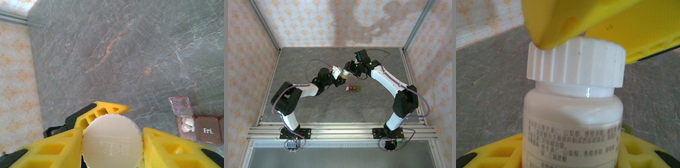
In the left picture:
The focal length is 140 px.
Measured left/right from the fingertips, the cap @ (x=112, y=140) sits 0.001 m left.
